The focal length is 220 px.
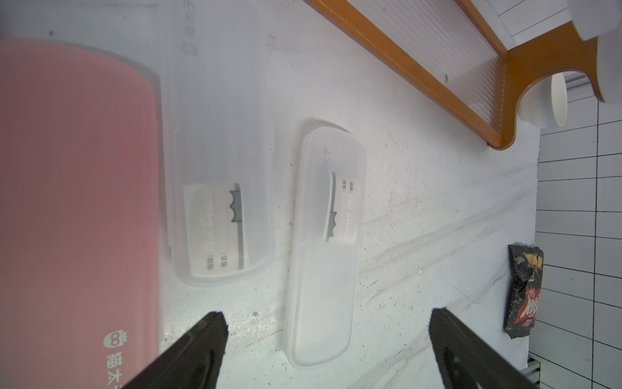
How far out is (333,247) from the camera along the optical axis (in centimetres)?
23.1

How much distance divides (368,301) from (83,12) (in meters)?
0.33

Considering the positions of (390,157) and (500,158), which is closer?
(390,157)

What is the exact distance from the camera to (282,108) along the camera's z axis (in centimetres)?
20.6

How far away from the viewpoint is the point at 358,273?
0.842 ft

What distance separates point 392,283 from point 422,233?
0.09m

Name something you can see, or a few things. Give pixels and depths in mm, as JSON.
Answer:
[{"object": "crumpled snack packet", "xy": [525, 289], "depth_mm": 462}]

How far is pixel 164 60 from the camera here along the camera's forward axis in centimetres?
15.7

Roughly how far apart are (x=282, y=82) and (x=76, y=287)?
20.1cm

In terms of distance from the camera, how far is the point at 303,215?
0.22 metres

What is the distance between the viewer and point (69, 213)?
0.416 feet

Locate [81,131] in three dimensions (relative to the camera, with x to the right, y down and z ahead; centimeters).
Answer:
(-14.2, -3.6, 12.9)

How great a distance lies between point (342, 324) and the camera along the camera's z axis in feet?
0.78

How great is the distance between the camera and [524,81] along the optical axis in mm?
417

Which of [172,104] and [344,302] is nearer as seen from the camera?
[172,104]

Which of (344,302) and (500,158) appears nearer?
(344,302)

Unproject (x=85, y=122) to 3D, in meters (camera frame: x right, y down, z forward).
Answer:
(-0.140, -0.041, 0.130)

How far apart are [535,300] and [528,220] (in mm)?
183
